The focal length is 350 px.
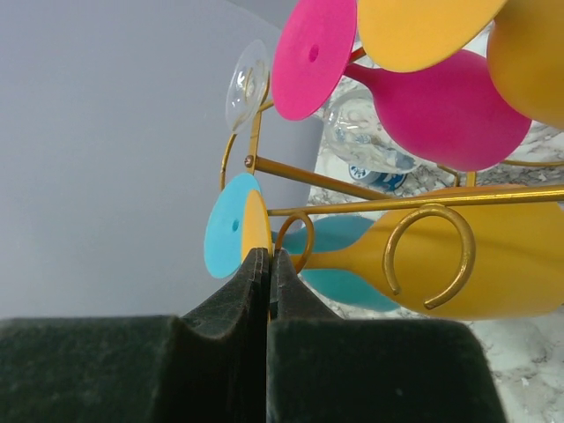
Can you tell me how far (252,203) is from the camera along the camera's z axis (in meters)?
0.178

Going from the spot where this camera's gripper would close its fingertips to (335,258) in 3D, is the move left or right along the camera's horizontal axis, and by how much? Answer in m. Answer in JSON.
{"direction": "right", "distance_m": 0.032}

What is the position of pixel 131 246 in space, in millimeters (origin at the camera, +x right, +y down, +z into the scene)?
(-290, 61, 651)

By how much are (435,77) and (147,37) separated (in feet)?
1.983

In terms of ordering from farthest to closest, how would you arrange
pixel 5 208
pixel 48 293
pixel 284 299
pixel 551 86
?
pixel 48 293
pixel 5 208
pixel 551 86
pixel 284 299

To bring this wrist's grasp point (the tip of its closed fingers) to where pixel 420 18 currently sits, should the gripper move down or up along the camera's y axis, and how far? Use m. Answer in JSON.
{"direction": "up", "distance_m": 0.092}

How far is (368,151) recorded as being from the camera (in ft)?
1.093

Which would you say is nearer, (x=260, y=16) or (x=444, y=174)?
(x=444, y=174)

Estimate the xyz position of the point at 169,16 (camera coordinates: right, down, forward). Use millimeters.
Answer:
(-222, -381, 659)

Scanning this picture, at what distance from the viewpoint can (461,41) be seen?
0.367 feet

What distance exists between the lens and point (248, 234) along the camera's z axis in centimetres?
18.3

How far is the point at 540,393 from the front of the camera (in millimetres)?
348

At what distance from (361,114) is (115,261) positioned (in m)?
0.534

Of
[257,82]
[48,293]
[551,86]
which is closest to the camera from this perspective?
[551,86]

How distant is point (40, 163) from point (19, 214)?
9.0cm

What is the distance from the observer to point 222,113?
2.368ft

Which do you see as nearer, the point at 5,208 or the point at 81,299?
the point at 5,208

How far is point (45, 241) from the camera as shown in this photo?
22.89 inches

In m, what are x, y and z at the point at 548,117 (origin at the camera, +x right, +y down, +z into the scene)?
(0.156, -0.057, 0.202)

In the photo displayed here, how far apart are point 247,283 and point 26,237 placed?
62.8 cm

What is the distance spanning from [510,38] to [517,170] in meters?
0.306

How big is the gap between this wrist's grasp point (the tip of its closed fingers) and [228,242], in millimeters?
90

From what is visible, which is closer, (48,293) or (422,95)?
(422,95)

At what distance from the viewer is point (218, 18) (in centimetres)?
70.6

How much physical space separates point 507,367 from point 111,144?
0.681m

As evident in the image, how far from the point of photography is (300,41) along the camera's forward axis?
0.662 feet

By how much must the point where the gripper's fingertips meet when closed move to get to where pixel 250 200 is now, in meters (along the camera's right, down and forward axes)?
(-0.012, -0.027, 0.031)
